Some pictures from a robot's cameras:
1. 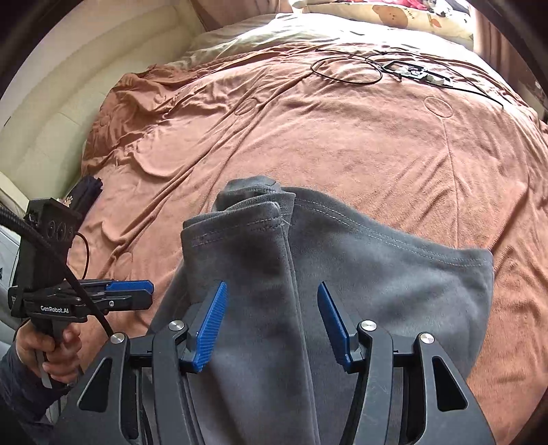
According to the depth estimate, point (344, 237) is 16.9 centimetres from the camera.
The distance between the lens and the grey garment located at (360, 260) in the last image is 15.9 centimetres.
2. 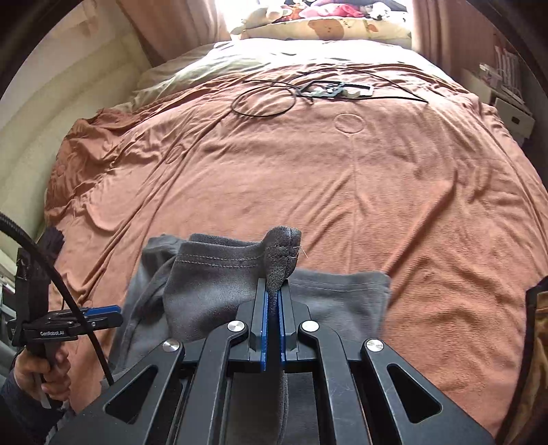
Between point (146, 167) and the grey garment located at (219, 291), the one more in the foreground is the grey garment located at (219, 291).
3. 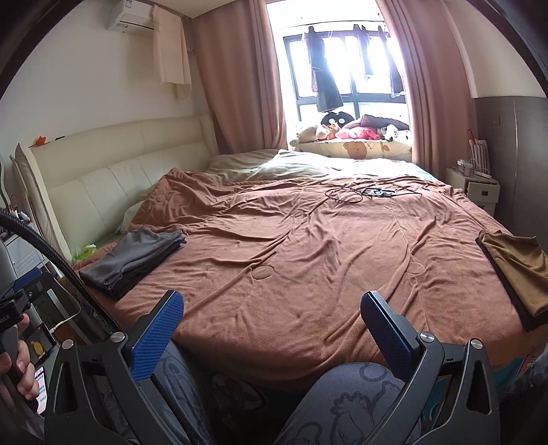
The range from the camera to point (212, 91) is 157.9 centimetres.
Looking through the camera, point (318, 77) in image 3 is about 167.8 centimetres away.
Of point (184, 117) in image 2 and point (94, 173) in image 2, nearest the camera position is point (184, 117) in image 2.
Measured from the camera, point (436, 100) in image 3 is 114.6 centimetres away.
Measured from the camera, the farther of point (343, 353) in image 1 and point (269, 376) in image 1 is point (269, 376) in image 1.
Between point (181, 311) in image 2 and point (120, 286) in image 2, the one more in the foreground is point (181, 311) in image 2.
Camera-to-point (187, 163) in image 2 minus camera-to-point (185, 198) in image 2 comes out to 5.5 centimetres.
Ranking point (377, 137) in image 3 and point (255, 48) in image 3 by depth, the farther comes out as point (377, 137) in image 3.
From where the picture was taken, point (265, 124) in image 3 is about 163.7 centimetres away.
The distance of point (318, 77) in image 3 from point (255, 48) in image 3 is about 66.8 centimetres.
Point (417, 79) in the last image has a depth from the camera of 111.6 centimetres.
